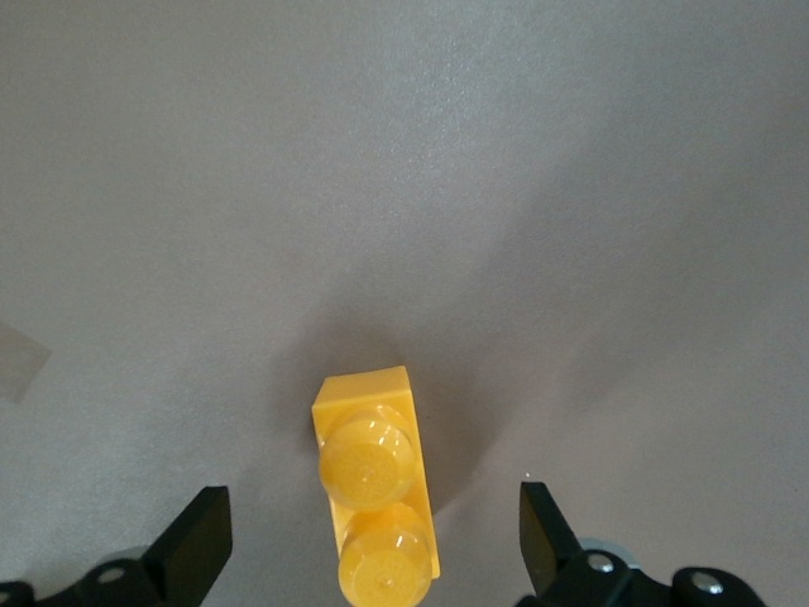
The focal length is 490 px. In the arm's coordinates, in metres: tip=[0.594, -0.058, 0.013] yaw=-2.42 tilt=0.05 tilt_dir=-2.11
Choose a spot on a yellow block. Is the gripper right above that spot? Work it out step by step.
Yellow block: pixel (363, 411)
Where the gripper would land: (377, 494)
Offset right in the picture: about -0.003 m
Offset up in the picture: about 0.031 m
Picture right, in the arm's axes = (cos(yaw), sin(yaw)) = (cos(-2.42), sin(-2.42)) = (-0.751, -0.661)
Picture up, in the arm's axes = (-sin(yaw), cos(yaw)) = (0.661, -0.751)
Move = offset right * picture right + offset up * picture up = -0.003 * (-0.751, -0.661) + 0.031 * (0.661, -0.751) = (0.023, -0.021) m
Target = tip + move = (0.594, -0.058) + (0.023, -0.021) = (0.617, -0.079) m
Distance to move = sqrt(0.023^2 + (-0.021)^2) = 0.031 m
Lined up (within 0.02 m)? 0.031 >= 0.02, so no
